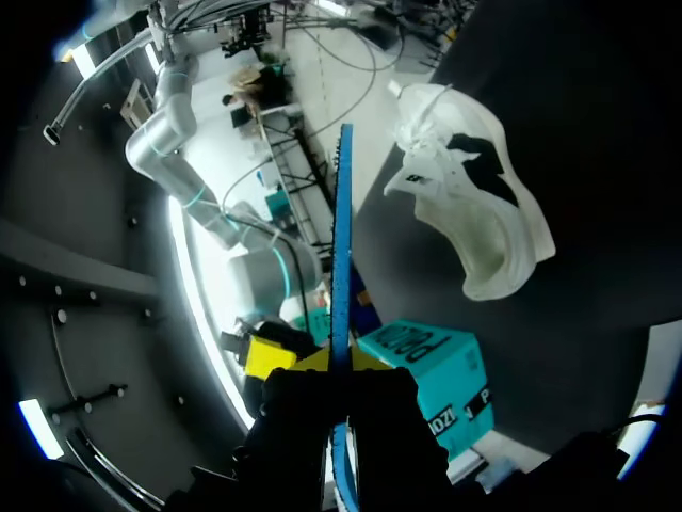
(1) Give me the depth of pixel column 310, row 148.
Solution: 133.9 inches or so.
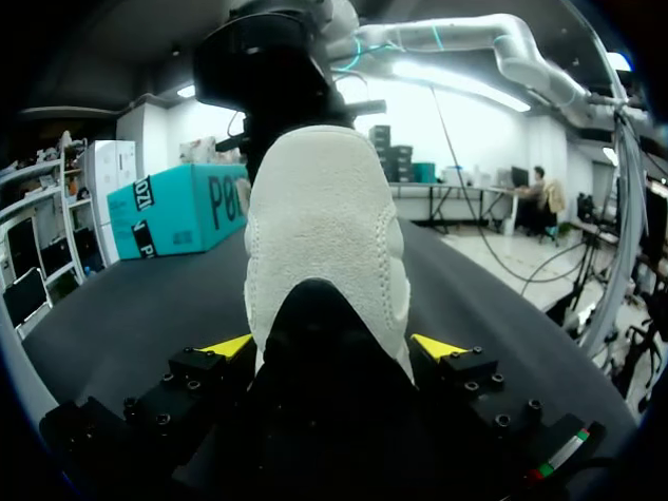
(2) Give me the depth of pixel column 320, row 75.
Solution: 4.3 inches or so.
